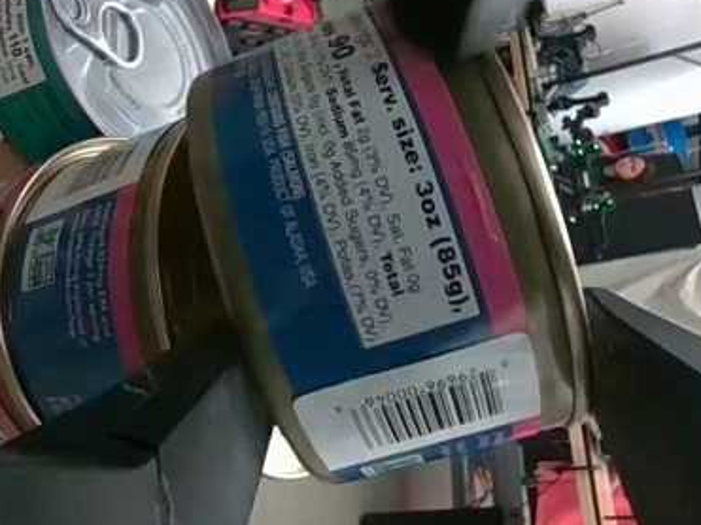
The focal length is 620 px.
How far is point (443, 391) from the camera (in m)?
0.09
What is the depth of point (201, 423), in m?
0.07
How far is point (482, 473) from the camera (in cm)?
275.2
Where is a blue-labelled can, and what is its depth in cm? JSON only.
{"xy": [378, 203], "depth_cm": 8.4}
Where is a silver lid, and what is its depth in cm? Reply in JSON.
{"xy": [135, 33], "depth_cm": 19.3}
